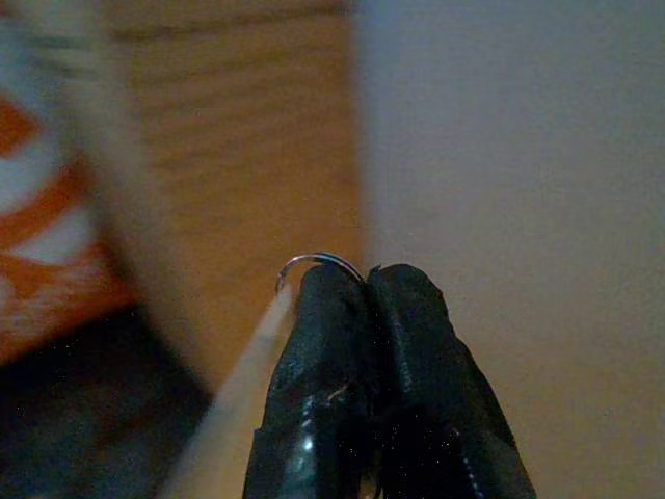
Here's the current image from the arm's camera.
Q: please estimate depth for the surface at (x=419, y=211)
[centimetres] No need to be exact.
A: 38 centimetres.
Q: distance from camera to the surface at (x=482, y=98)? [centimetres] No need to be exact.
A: 30 centimetres.
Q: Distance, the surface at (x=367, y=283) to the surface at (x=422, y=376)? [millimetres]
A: 31 millimetres.
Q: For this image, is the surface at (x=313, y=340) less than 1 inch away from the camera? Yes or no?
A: No.
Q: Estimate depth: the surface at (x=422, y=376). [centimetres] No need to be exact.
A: 6 centimetres.
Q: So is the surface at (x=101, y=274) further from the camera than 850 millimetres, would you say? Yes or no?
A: No.
